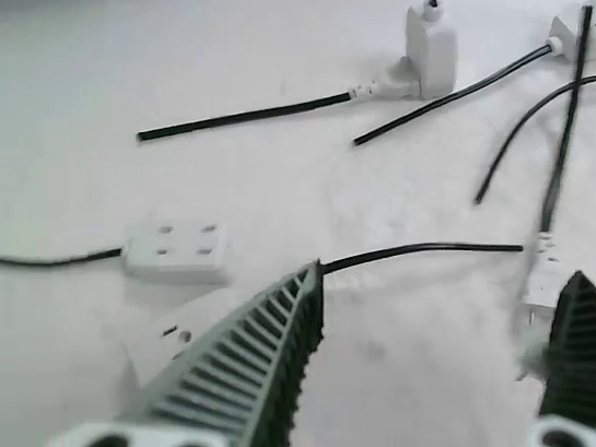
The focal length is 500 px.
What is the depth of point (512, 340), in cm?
21.8
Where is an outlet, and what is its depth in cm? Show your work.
Location: (168, 250)
Edges: (125, 251), (224, 251)
Apparent span = 224 - 125 = 99 px
Real span: about 4.9 cm
Depth = focal length * real span / apparent span = 500 * 4.9 / 99 = 24.7 cm
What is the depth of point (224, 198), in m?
0.259
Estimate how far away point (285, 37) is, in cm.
31.3
